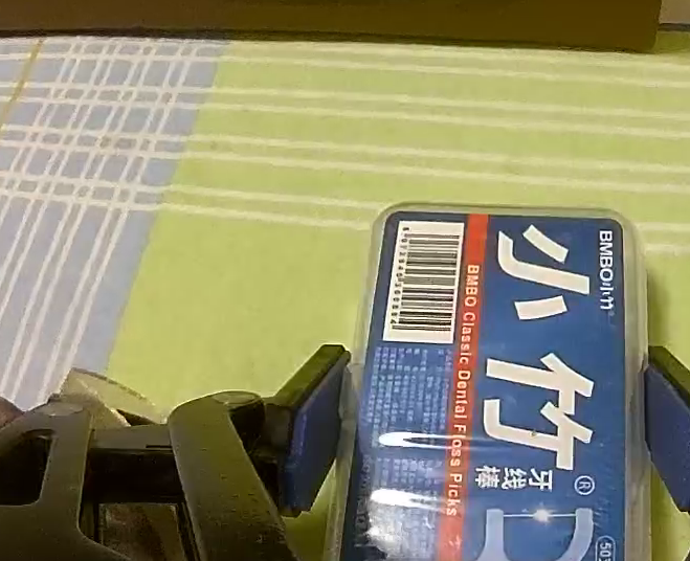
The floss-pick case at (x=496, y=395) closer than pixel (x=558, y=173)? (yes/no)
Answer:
yes
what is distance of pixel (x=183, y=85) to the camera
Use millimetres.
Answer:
227 millimetres
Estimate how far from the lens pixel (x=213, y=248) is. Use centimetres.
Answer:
20.0 centimetres
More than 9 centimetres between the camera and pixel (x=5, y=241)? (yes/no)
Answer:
yes
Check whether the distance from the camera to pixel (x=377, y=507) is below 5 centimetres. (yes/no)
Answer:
no
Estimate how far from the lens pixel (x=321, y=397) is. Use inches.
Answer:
4.6 inches
